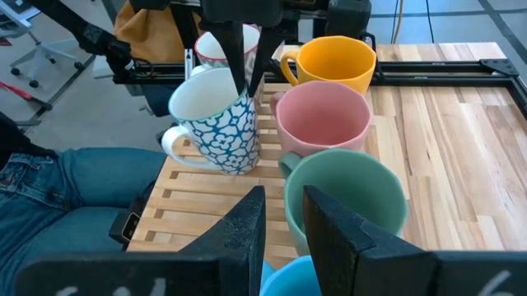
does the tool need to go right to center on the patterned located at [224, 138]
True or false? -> False.
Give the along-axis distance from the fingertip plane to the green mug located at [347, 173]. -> That'd be 11.4 cm.
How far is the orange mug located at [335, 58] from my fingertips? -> Roughly 27.3 cm.
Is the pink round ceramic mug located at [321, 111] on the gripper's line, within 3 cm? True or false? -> False.
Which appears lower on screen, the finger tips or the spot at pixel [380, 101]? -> In the shot, the finger tips appear lower than the spot at pixel [380, 101].
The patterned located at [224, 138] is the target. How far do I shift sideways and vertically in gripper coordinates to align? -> To center the patterned located at [224, 138] on the tool axis, the gripper moves 4.8 cm left and 2.7 cm down.
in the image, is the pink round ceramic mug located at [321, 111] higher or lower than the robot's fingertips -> In the image, the pink round ceramic mug located at [321, 111] appears higher than the robot's fingertips.
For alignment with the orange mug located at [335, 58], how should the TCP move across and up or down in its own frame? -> Go 8.2 cm right and 4.6 cm up.
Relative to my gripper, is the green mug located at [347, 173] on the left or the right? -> Confirmed: right.
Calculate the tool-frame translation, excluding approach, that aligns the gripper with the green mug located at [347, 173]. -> The gripper should go 6.4 cm right and 4.6 cm down.
